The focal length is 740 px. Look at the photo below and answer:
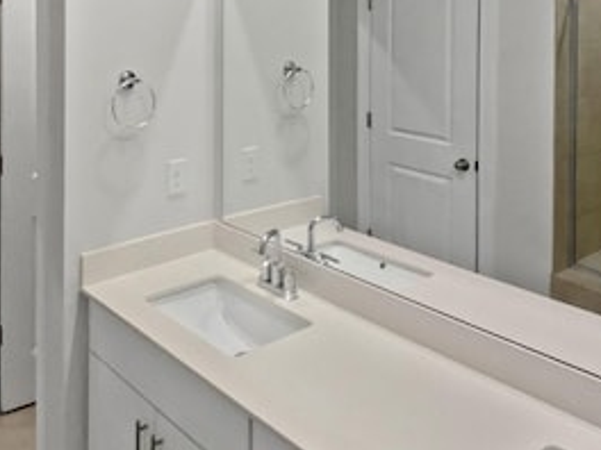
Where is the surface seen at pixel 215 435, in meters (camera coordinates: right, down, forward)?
(-0.21, 0.49, 1.80)

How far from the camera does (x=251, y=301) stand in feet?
7.54

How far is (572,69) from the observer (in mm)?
1741

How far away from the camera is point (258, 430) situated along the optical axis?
166 cm

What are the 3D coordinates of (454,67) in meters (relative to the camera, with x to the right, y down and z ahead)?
(0.38, -0.41, 1.94)

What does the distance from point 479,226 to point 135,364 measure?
1004mm

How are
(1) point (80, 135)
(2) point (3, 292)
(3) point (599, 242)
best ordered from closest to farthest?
(3) point (599, 242) < (1) point (80, 135) < (2) point (3, 292)

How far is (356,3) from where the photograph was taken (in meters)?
2.14

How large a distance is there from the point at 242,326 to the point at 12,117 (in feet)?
4.80

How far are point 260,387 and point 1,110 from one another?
191 centimetres

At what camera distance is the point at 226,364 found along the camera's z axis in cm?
183

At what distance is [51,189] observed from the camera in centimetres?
227

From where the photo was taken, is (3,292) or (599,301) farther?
(3,292)

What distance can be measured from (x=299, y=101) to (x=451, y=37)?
59 cm

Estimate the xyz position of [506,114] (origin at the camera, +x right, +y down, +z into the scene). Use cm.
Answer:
(49, -27, 187)

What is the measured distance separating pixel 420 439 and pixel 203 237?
4.09 ft

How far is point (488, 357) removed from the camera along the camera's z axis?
1.85 metres

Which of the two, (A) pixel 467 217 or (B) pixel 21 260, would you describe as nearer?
(A) pixel 467 217

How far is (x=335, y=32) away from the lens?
7.27ft

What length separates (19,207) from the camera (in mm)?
3109

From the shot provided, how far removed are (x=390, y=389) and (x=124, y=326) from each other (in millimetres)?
788

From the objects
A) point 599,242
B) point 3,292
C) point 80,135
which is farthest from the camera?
point 3,292

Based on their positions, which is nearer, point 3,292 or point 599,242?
point 599,242
